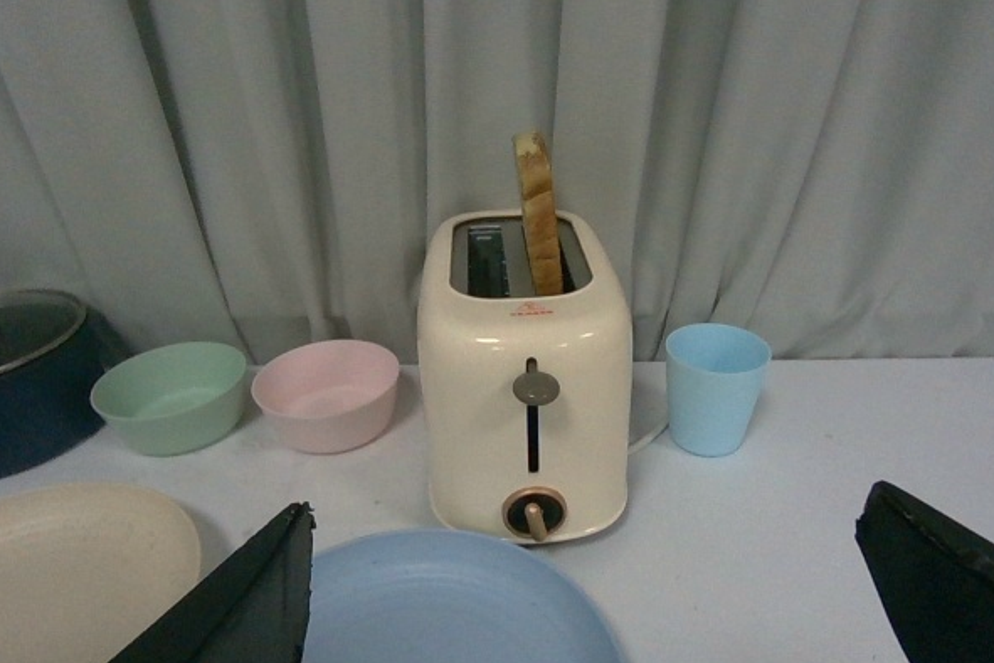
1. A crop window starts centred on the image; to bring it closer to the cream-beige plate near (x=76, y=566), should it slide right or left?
left
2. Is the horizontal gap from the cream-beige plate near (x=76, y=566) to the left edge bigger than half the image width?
no
